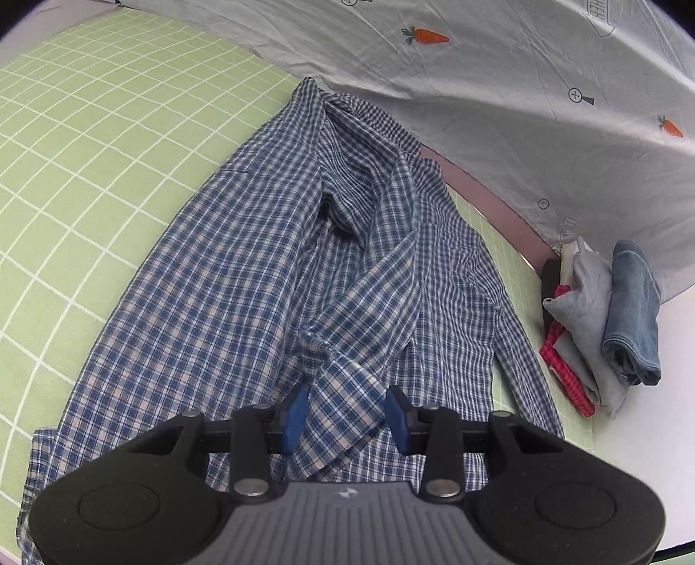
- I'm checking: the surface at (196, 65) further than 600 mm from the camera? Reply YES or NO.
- NO
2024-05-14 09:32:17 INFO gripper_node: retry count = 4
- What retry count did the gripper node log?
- 4 retries
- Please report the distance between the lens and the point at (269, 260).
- 225 mm
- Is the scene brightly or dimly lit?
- It is brightly and fairly evenly lit.
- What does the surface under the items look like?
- It is a light green surface with a grid of white lines.
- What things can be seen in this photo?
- A checkered long-sleeved garment, a pile of folded clothes including denim, a printed white cloth and a dark two-fingered gripper are in view.
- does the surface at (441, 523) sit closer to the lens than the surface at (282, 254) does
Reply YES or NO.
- YES
